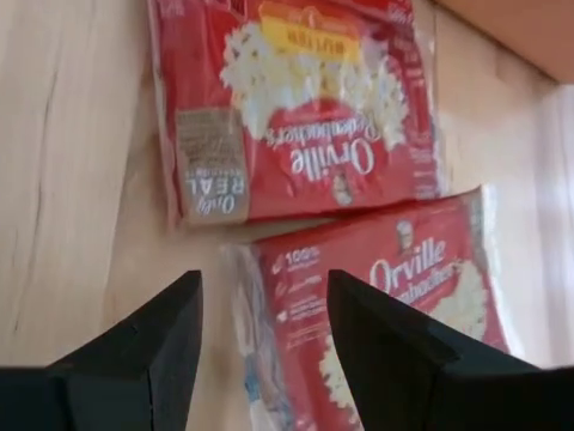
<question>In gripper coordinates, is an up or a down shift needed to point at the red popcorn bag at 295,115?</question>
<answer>Move the gripper up.</answer>
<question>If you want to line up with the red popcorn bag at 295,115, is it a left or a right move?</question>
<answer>Right, as far as I can tell.</answer>
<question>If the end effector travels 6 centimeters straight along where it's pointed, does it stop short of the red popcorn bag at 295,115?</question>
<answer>Yes.</answer>
